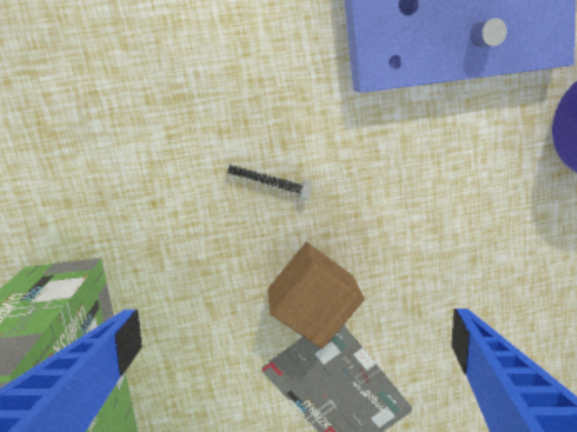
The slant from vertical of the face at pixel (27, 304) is 0°.
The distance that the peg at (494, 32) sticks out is 1.3 cm.
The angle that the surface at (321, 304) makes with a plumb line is 90°.
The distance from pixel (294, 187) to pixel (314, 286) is 5.1 cm.
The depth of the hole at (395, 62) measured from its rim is 0.4 cm.
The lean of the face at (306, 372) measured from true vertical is 90°.
